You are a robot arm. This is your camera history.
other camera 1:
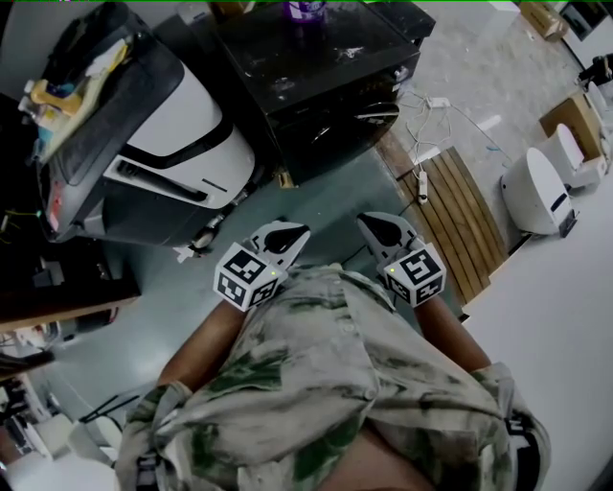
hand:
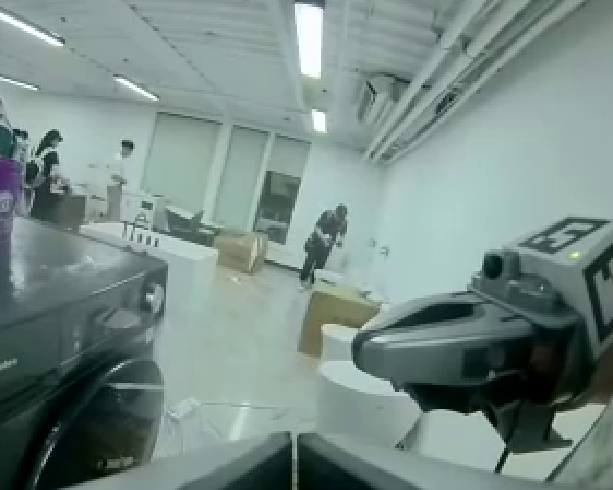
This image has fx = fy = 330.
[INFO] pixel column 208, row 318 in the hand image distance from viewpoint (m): 3.38
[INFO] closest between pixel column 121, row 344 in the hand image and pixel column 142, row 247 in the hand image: pixel column 121, row 344 in the hand image
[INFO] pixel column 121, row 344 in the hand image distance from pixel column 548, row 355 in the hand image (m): 0.69
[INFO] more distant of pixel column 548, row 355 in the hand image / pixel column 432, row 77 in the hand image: pixel column 432, row 77 in the hand image
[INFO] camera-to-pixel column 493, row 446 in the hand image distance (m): 1.17
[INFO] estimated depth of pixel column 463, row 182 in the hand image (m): 2.41
